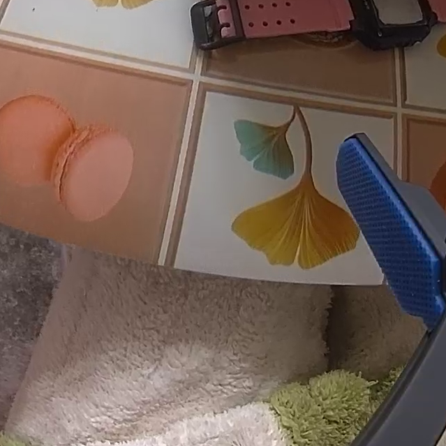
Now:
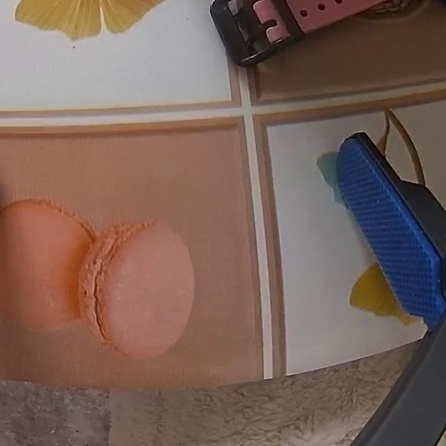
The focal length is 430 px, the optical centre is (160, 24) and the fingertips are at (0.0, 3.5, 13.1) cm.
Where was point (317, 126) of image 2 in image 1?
[241, 101]
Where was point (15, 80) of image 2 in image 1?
[52, 21]
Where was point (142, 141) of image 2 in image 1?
[123, 78]
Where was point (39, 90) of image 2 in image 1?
[66, 30]
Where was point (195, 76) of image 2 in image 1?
[170, 47]
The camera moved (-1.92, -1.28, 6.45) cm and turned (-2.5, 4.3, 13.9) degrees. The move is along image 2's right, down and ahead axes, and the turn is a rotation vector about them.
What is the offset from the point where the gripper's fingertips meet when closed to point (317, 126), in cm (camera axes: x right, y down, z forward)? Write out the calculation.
In image 1: (241, 101)
Lens distortion: too large to triangulate
Depth ≈ 11.7 cm
Right of the camera ≈ 4.6 cm
Down from the camera ≈ 3.0 cm
From the fingertips = (right, down, depth) - fingertips = (4.6, 3.0, 11.7) - (0.0, 3.5, 13.1) = (4.6, -0.5, -1.4) cm
Between the fingers? maybe
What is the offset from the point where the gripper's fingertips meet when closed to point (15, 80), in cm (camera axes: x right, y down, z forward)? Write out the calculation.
In image 1: (52, 21)
Lens distortion: small
Without the rotation = (52, 21) rotated by (2.5, -4.3, -13.9) degrees = (18, 33)
Shift in y = 33 - 80 = -47 px
Pixels from centre = 33 - 24 = 9 px
Depth = (focal length * move down - pixels from centre * move ahead) / shift = (430 * (-1.28) - 9 * 6.45) / (-47) = (-550.4 - 58.05) / (-47) = -608.45 / (-47) = 12.9 cm
Right of the camera ≈ -4.6 cm
Down from the camera ≈ 1.8 cm
From the fingertips = (right, down, depth) - fingertips = (-4.6, 1.8, 12.9) - (0.0, 3.5, 13.1) = (-4.6, -1.7, -0.2) cm
Between the fingers? maybe
